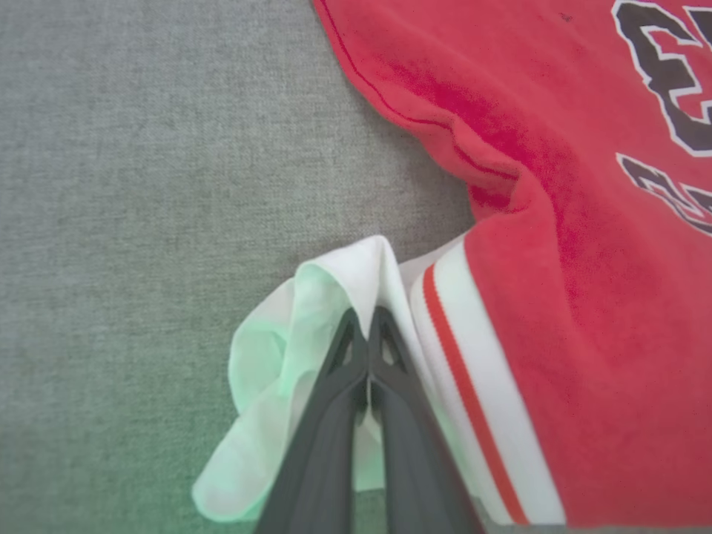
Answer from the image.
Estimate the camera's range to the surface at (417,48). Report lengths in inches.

4.6 inches.

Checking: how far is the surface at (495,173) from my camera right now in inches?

Estimated at 4.1 inches.

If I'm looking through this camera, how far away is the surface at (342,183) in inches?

Somewhere near 4.7 inches.

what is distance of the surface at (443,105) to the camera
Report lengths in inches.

The surface at (443,105) sits about 4.6 inches away.

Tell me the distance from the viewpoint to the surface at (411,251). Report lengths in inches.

About 4.5 inches from the camera.

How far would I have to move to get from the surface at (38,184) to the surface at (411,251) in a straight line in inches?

I get 4.7 inches.

